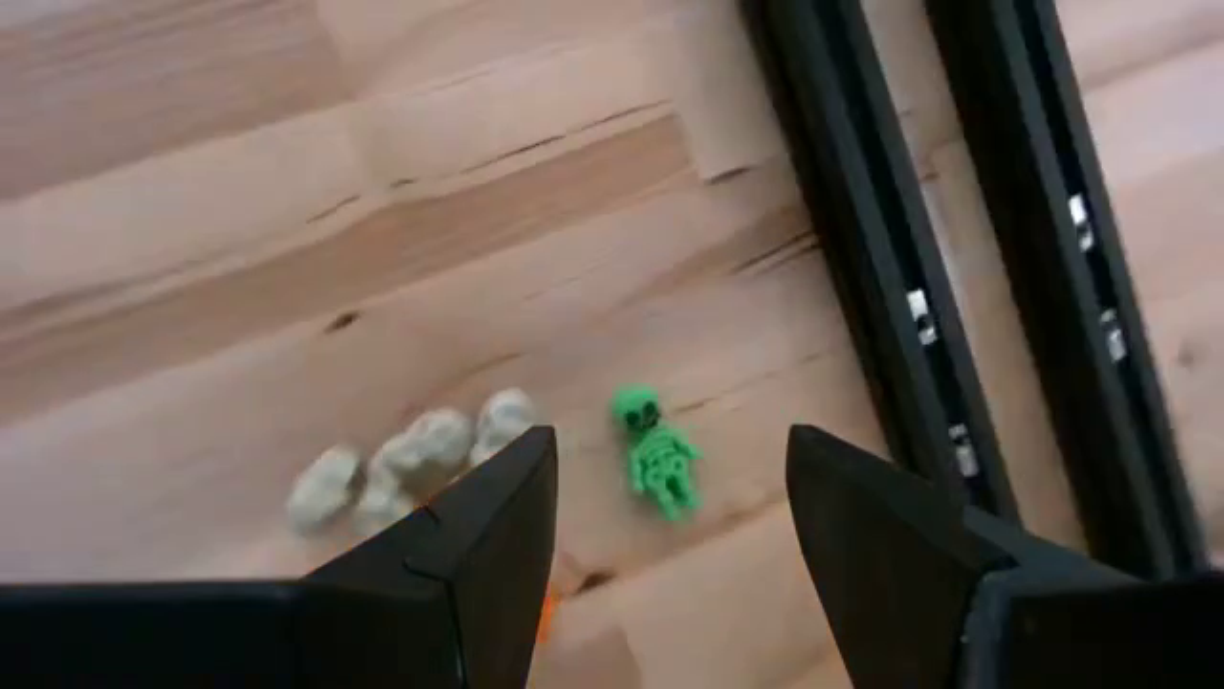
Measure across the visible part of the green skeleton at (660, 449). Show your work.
Real size: about 3.4 cm
Opposite edges: (646, 387), (676, 520)
Apparent size = sqrt((676 - 646)^2 + (520 - 387)^2) = 136 px
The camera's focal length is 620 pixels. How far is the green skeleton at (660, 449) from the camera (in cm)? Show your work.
Distance from the camera = focal length * real size / apparent size = 620 * 3.4 / 136 = 15.5 cm
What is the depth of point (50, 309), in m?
0.130
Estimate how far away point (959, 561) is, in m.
0.061
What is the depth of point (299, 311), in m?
0.139
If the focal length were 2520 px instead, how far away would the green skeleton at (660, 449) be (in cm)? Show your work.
Distance from the camera = focal length * real size / apparent size = 2520 * 3.4 / 136 = 63.0 cm
